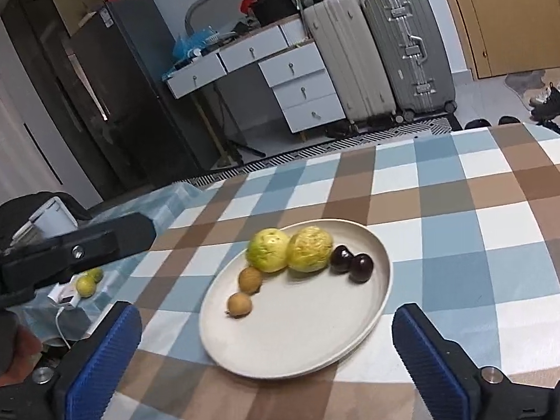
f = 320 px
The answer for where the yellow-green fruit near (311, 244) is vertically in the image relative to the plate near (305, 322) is up.
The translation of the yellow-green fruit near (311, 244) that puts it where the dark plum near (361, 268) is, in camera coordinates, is 46mm to the right, 22mm down and 26mm back.
